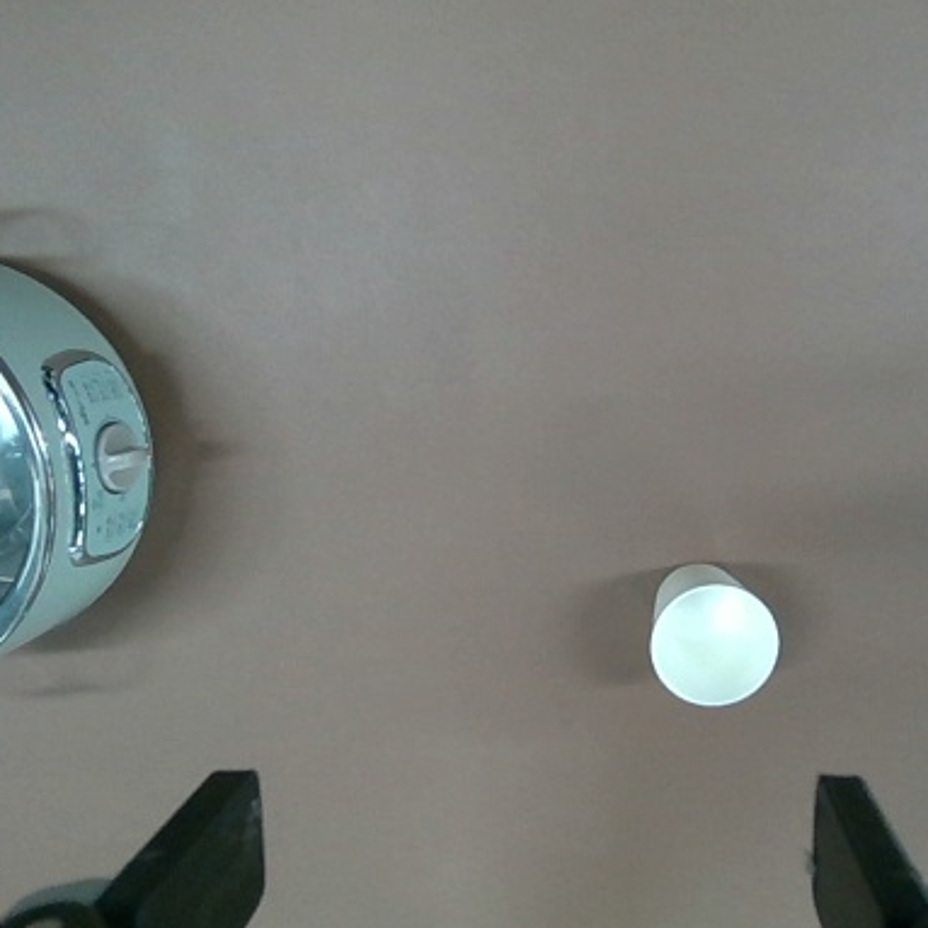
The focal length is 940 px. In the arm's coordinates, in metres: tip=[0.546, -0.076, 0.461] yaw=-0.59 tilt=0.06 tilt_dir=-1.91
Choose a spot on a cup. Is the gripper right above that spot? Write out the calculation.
Cup: at (715, 631)
Spot straight below the gripper: (571, 463)
Offset right in the picture: about 0.085 m
Offset up in the picture: about -0.090 m
Picture right, in the arm's axes = (cos(yaw), sin(yaw)) = (cos(-0.59), sin(-0.59)) = (0.831, -0.556)
Picture up, in the arm's axes = (-sin(yaw), cos(yaw)) = (0.556, 0.831)
Move = offset right * picture right + offset up * picture up = 0.085 * (0.831, -0.556) + (-0.090) * (0.556, 0.831) = (0.021, -0.122) m
New position = tip + move = (0.546, -0.076) + (0.021, -0.122) = (0.567, -0.198) m
Distance to move = sqrt(0.021^2 + (-0.122)^2) = 0.124 m
Lined up (within 0.02 m)? 0.124 >= 0.02, so no
